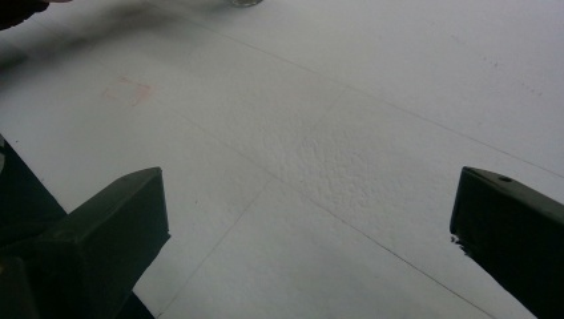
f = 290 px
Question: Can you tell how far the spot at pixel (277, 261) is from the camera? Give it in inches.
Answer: 6.7 inches

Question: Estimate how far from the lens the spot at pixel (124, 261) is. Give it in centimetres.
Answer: 6.7 centimetres

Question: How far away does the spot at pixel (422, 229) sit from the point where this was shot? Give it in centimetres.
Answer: 16.5 centimetres

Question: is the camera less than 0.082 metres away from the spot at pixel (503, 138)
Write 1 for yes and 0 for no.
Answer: 0

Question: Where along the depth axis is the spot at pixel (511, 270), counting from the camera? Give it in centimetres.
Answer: 7.4 centimetres

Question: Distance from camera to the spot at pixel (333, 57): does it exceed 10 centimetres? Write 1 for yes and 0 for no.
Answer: 1

